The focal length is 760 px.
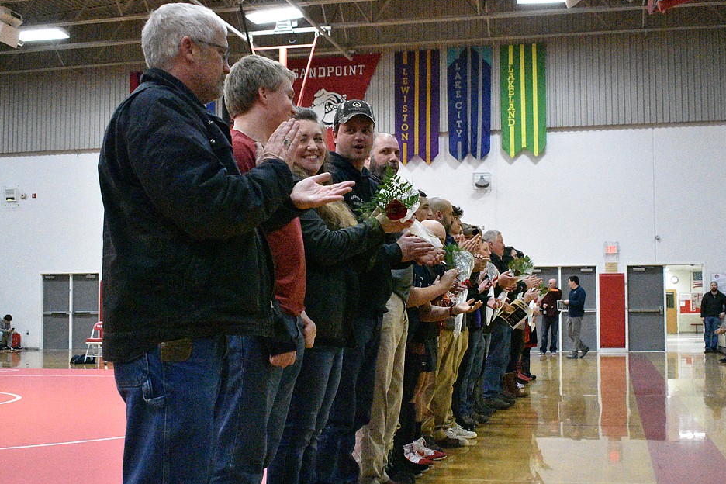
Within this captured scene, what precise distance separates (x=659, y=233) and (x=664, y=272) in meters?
0.95

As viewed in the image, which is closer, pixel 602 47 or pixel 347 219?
pixel 347 219

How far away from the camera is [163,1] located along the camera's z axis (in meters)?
18.3

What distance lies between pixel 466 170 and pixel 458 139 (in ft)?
2.56

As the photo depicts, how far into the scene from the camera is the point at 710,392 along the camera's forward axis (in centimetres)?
855

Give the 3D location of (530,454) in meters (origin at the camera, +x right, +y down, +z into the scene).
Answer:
(1.09, 1.38, 4.86)

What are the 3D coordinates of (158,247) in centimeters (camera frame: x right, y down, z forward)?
(-46, 1, 173)

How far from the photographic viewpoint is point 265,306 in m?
1.92

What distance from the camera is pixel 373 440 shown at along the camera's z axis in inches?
141

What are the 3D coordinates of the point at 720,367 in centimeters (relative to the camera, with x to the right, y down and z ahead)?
(606, 213, 1262)

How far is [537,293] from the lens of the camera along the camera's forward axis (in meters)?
7.90

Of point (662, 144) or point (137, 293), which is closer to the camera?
point (137, 293)

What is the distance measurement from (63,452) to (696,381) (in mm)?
8214

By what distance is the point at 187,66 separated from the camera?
1928 millimetres

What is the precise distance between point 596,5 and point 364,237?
16823 millimetres

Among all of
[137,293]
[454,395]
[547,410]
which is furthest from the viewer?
[547,410]

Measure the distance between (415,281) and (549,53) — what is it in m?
15.2

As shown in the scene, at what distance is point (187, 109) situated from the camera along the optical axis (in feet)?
5.94

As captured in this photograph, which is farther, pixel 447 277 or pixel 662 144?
pixel 662 144

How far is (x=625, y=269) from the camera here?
17643 millimetres

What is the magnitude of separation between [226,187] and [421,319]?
8.92 ft

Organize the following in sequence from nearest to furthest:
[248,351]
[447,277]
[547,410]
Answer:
[248,351] < [447,277] < [547,410]

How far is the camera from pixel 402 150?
19.3 m
